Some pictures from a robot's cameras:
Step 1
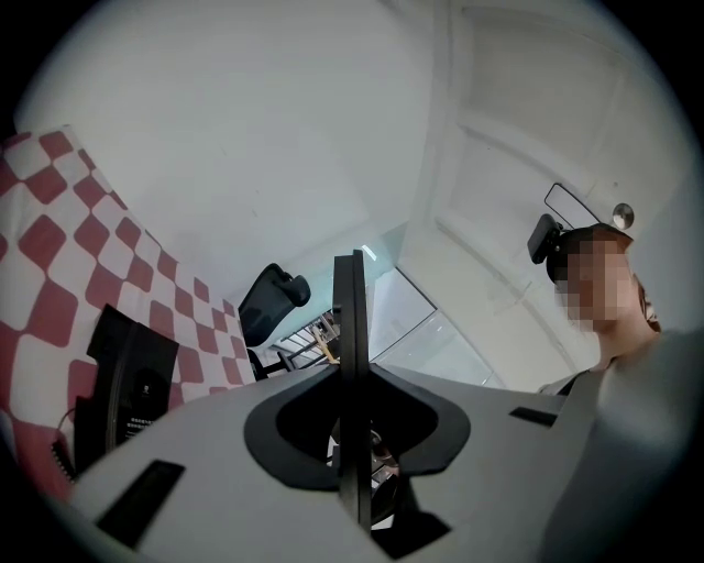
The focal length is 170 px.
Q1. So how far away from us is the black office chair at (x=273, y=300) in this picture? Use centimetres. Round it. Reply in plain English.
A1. Depth: 103 cm.

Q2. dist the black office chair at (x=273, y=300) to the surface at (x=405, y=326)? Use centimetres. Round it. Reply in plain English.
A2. I get 174 cm.

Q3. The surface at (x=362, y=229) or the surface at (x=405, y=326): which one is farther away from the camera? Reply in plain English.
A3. Probably the surface at (x=405, y=326).

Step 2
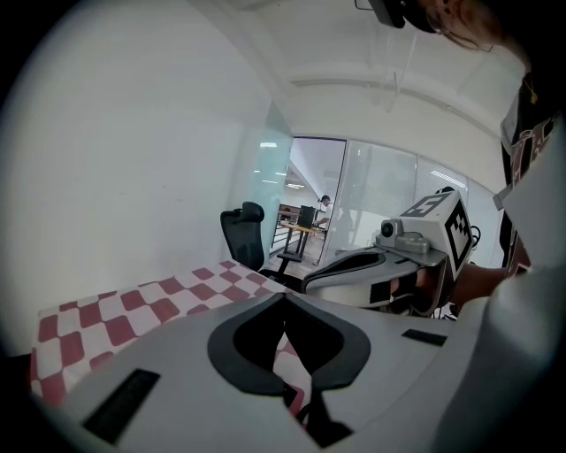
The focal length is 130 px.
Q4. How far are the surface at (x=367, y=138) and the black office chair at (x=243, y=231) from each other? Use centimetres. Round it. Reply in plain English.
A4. I'd say 213 cm.

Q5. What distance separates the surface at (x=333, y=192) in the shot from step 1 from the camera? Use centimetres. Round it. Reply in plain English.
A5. Somewhere near 109 cm.

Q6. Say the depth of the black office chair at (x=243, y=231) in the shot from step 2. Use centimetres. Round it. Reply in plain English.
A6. That's 106 cm.

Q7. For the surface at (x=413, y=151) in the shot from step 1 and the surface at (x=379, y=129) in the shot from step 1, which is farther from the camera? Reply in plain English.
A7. Probably the surface at (x=413, y=151) in the shot from step 1.

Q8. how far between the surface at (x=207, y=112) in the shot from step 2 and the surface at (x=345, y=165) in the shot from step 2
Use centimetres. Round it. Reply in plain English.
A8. Close to 178 cm.

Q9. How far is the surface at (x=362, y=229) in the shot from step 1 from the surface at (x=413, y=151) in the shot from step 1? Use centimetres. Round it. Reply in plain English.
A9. ~83 cm

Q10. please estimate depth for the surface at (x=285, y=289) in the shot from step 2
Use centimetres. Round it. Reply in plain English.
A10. Around 52 cm.

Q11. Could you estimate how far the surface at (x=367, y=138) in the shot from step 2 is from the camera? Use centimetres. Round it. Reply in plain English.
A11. 156 cm, roughly.

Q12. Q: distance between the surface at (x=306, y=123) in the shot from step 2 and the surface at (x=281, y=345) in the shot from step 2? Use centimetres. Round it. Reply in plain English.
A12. Best guess: 253 cm.

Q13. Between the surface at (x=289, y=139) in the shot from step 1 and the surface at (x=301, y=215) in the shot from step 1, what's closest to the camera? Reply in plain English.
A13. Looks like the surface at (x=289, y=139) in the shot from step 1.

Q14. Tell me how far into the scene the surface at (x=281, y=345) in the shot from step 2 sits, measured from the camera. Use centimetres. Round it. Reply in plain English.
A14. Roughly 27 cm.

